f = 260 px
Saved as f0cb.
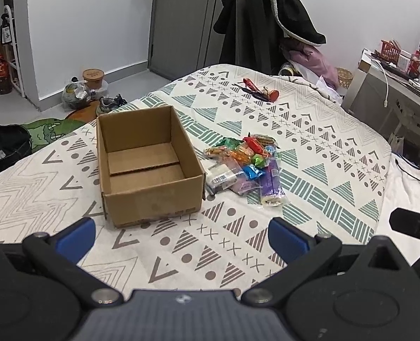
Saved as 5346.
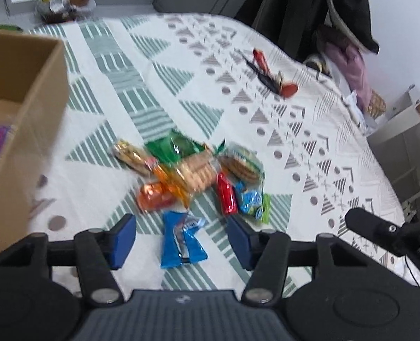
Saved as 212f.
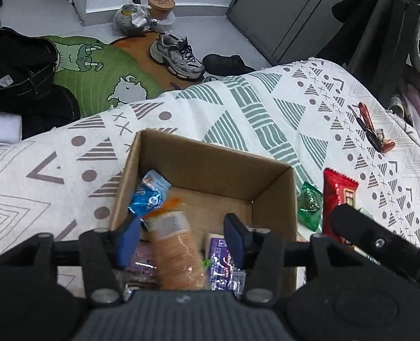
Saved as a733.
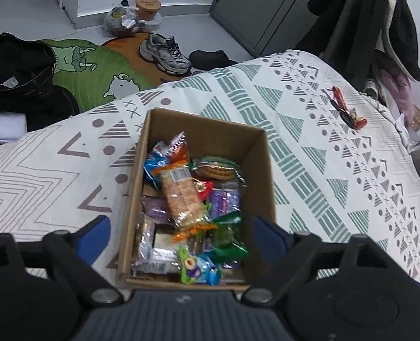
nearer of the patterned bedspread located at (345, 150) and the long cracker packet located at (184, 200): The long cracker packet
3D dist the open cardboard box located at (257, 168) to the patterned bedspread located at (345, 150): 0.343 metres
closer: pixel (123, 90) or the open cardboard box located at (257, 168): The open cardboard box located at (257, 168)
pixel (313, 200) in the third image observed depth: 0.350 metres
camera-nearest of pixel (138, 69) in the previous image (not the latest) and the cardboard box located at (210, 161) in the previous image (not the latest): The cardboard box located at (210, 161) in the previous image (not the latest)
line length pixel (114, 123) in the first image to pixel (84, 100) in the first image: 1.057 metres
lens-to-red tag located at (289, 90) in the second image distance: 0.522 metres
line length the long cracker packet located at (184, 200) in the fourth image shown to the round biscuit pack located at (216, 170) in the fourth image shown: 0.069 metres
